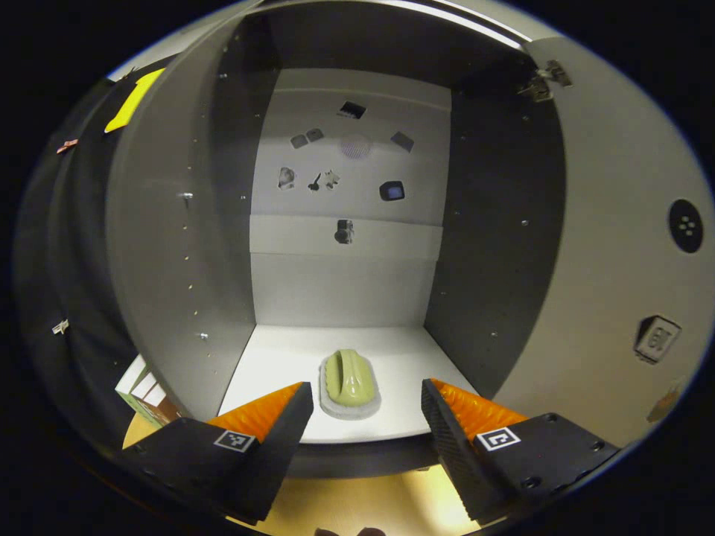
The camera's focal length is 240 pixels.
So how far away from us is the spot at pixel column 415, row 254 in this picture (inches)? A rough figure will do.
about 18 in
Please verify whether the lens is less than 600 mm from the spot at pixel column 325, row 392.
yep
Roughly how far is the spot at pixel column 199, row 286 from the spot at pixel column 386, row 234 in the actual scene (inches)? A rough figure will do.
about 13 in
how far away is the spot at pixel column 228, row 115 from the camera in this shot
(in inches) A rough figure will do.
about 8 in
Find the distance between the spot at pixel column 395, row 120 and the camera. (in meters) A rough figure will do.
about 0.38 m
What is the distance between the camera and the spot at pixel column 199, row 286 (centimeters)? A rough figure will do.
about 22 cm
